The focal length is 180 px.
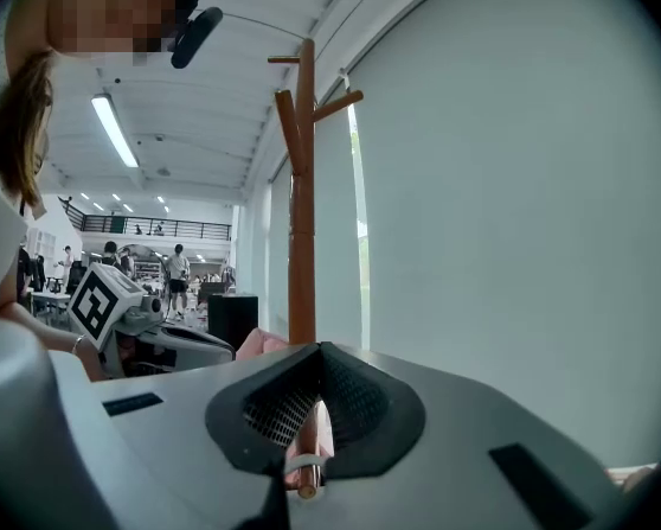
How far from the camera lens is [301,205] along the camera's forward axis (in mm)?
205

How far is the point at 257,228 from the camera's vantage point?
2239mm

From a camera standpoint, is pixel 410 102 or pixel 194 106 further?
pixel 194 106

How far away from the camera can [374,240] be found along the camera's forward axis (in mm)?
727

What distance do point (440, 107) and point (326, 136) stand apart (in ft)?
2.731

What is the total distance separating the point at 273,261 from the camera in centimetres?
204.9

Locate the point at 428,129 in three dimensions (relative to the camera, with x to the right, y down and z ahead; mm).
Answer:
(357, -474, 500)

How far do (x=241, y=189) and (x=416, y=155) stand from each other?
10.783 ft

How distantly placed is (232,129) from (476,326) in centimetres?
267.1

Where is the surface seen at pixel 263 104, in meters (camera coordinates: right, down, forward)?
(-0.682, -1.667, 1.390)

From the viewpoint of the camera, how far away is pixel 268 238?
2274mm

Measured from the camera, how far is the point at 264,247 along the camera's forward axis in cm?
226.6

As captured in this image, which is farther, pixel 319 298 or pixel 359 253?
pixel 319 298

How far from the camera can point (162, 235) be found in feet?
11.284

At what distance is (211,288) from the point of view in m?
3.052

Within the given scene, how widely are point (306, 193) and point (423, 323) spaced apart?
54.6cm

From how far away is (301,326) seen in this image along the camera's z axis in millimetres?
199

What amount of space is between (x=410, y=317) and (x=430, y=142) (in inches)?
23.89

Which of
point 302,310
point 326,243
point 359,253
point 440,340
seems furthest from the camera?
point 326,243

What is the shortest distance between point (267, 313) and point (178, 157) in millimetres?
2591

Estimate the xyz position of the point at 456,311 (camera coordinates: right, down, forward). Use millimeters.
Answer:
(362, 136, 456)

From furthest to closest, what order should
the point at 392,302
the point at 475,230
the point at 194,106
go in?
1. the point at 194,106
2. the point at 392,302
3. the point at 475,230
